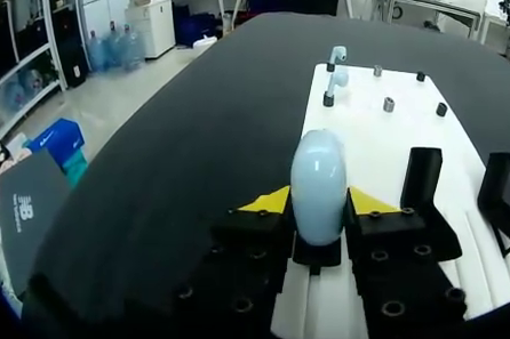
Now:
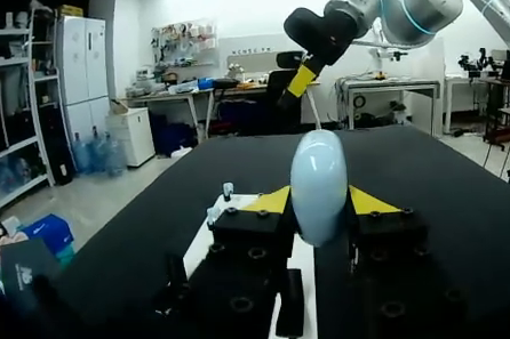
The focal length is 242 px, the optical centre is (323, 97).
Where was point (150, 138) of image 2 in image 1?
[171, 29]
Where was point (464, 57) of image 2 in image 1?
[506, 0]
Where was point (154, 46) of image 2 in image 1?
out of view
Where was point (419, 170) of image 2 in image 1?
[509, 82]
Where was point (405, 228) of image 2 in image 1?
on the gripper
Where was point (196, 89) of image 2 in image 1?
out of view
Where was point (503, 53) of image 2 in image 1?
out of view
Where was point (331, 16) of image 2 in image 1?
out of view
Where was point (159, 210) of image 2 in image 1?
[225, 84]
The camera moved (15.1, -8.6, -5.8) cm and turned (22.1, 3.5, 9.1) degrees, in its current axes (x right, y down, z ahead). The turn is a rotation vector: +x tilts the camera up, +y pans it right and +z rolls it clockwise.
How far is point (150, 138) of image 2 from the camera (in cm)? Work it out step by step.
In image 1: (171, 29)
Lens distortion: too large to triangulate
Depth by eye ≈ 236.6 cm
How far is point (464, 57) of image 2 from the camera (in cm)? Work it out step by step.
In image 1: (506, 0)
Lens distortion: too large to triangulate
Depth by eye ≈ 271.5 cm
